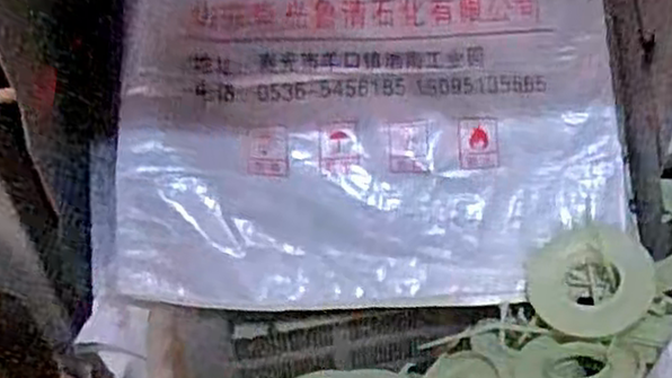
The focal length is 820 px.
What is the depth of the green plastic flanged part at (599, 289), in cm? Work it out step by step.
Edge pixels: (525, 282), (657, 282)
True size ≈ 14.3 cm
Apparent size = 657 − 525 = 132 px
Distance = focal length × true size ÷ apparent size = 820 × 14.3 ÷ 132 = 88.8 cm
